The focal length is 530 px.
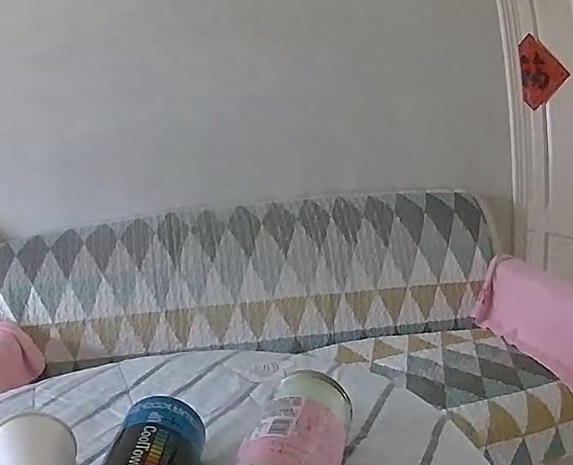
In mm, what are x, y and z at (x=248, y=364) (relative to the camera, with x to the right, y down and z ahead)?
(-40, 140, 549)

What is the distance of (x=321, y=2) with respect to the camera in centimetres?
162.4

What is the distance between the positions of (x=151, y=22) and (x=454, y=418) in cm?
137.4

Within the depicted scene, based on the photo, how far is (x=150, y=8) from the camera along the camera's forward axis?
1.511 meters

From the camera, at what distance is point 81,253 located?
4.658ft

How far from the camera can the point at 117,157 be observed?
153.7 cm

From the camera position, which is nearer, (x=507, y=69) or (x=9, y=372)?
(x=9, y=372)

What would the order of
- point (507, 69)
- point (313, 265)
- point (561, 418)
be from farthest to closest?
point (507, 69), point (313, 265), point (561, 418)

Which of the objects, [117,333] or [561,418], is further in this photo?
[117,333]

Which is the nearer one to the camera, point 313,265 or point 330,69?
point 313,265

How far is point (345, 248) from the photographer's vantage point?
5.038 ft

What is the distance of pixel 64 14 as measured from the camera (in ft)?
4.783

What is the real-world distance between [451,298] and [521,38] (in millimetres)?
1733

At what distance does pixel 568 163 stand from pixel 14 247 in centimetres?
248.4

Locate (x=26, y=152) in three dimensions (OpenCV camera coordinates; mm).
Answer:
(-768, -288, 1478)

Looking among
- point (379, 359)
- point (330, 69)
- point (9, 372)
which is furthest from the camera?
point (330, 69)

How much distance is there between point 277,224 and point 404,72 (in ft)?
2.300

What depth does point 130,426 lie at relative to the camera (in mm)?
321

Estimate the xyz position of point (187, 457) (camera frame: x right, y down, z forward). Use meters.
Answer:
(-0.063, 0.143, 0.311)

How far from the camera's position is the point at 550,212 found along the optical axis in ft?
8.299

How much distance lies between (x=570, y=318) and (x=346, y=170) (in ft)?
2.682

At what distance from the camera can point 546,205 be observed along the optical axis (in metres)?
2.541

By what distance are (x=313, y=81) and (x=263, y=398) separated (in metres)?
1.341
